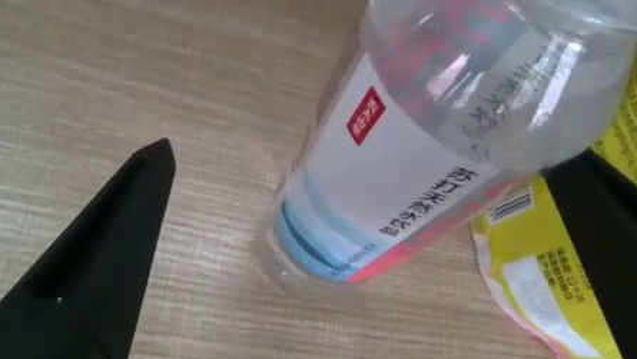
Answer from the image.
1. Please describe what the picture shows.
The picture shows a clear plastic bottle with a white, blue and pink label standing on a wood-grained surface beside a yellow package, with black gripper fingers at the left and right edges.
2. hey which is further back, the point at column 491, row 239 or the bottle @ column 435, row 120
point at column 491, row 239
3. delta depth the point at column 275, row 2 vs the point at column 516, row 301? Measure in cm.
3.7
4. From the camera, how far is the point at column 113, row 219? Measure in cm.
8.9
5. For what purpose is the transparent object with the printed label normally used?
Holding a drink
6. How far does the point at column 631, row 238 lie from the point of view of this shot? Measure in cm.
8.4
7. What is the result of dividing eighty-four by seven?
Eighty-four divided by seven is twelve.
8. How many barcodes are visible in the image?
One barcode
